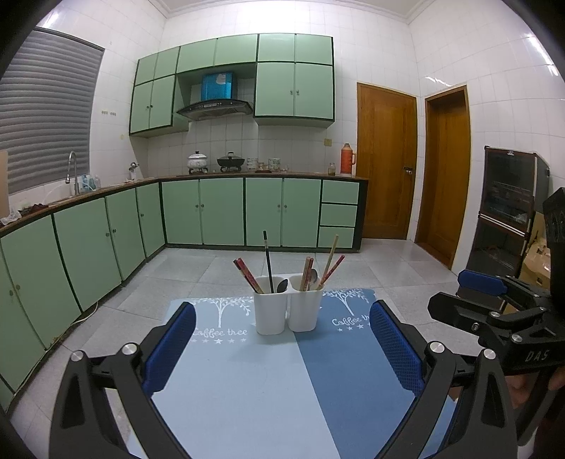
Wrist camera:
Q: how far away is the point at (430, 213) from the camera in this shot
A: About 241.1cm.
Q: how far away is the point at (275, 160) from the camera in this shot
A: About 200.9cm.
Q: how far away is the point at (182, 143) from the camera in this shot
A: About 231.7cm.
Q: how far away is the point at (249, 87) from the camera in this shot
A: About 209.7cm.
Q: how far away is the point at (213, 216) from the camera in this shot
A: About 210.5cm.
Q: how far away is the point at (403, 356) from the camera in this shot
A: About 7.4cm.
